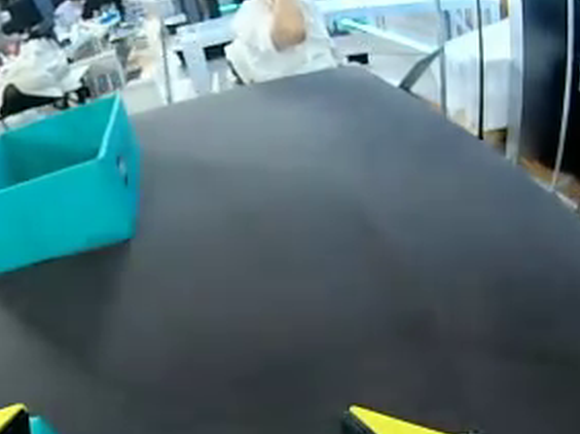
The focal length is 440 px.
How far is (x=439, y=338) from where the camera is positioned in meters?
0.419

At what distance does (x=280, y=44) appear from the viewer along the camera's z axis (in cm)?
136.3

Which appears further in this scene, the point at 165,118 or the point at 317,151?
the point at 165,118

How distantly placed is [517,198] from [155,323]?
1.791ft

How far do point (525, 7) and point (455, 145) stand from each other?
5.263ft

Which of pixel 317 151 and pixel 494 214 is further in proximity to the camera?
pixel 317 151

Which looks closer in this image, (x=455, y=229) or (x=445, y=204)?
(x=455, y=229)

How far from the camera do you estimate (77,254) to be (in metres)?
0.612

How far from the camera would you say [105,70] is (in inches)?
98.09

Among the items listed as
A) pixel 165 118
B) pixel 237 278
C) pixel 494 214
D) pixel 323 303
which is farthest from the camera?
pixel 165 118

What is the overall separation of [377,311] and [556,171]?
2050 mm

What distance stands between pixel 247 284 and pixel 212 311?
57mm

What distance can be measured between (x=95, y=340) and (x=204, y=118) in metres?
0.689

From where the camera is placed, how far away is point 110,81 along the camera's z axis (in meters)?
2.537

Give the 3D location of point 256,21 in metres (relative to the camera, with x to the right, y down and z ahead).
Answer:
(-0.088, -0.670, 1.391)

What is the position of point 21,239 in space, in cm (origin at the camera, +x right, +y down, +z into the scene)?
(-40.5, 3.0, 57.1)

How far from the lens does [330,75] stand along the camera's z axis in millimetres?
1201

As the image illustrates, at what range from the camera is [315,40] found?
142.7 centimetres

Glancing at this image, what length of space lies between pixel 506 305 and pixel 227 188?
0.470 metres

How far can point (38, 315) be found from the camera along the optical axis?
1.635 ft

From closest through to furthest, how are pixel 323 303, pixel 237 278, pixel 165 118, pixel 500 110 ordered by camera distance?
pixel 323 303, pixel 237 278, pixel 165 118, pixel 500 110

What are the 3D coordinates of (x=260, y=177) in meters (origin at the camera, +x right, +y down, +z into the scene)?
(-0.049, -0.066, 0.735)

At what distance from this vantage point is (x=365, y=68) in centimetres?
120.9
